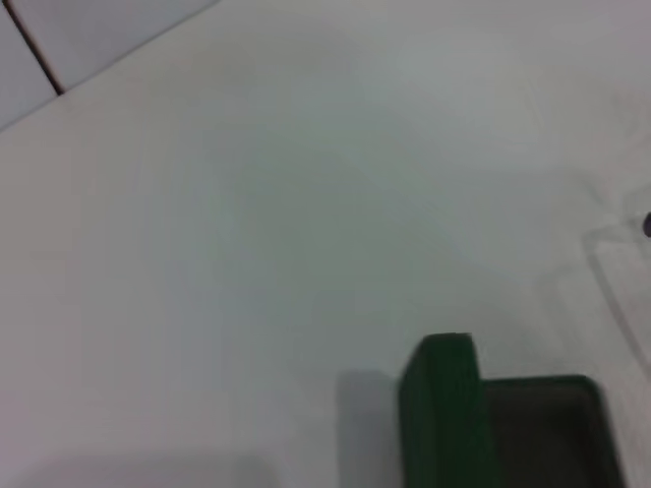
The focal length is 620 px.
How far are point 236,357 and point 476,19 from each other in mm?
476

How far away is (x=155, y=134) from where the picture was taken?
68.8 cm

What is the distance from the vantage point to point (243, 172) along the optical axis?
2.150 ft

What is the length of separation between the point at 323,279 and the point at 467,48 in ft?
1.068

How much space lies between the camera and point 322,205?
62.8 cm

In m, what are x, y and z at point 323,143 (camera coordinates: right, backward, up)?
(0.006, -0.662, 0.110)

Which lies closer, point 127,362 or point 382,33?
point 127,362

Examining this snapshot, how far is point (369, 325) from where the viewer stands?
567mm

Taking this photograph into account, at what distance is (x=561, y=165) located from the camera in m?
0.627

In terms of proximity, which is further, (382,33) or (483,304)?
(382,33)

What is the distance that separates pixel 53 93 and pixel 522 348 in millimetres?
581

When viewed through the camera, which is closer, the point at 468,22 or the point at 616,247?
the point at 616,247

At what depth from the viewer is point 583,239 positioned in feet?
1.932

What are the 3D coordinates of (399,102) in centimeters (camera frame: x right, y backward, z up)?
(8.8, -67.9, 15.9)

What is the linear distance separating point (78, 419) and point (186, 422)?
3.79 inches

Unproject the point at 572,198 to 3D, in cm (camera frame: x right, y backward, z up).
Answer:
(24.7, -60.9, 4.7)

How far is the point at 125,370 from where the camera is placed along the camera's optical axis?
56.8cm

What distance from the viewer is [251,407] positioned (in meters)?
0.543

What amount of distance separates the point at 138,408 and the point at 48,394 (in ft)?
0.280

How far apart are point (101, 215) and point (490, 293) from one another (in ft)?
1.307

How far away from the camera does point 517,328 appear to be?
0.554 m
